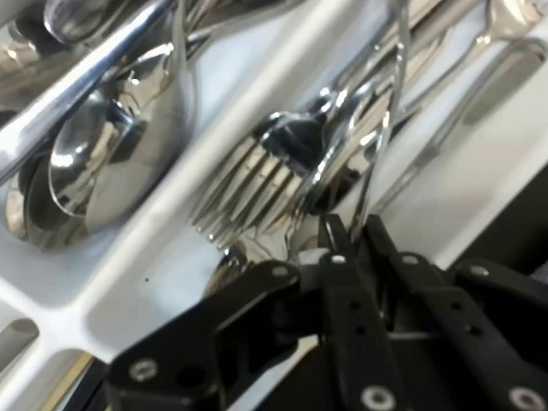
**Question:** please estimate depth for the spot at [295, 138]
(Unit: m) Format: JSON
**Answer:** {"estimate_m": 0.175}

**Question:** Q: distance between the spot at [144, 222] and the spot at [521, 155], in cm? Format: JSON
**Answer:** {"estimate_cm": 14.9}

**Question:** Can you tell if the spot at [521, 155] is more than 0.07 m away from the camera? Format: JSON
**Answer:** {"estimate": true}

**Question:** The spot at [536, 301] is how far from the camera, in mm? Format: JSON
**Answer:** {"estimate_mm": 105}

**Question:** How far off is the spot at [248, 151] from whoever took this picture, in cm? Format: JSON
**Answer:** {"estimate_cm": 17.2}

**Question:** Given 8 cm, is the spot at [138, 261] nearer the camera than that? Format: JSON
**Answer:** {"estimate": false}

